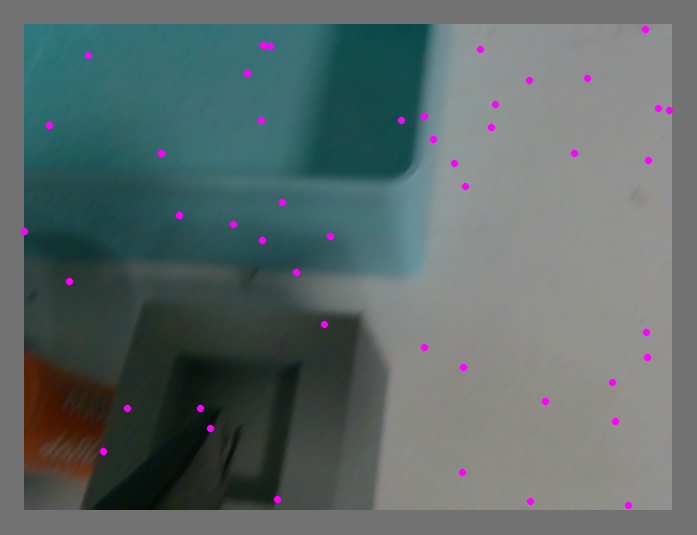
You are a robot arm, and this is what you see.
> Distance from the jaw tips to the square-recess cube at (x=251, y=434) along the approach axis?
Roughly 8 cm.
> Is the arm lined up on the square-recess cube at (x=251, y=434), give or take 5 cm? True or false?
False.
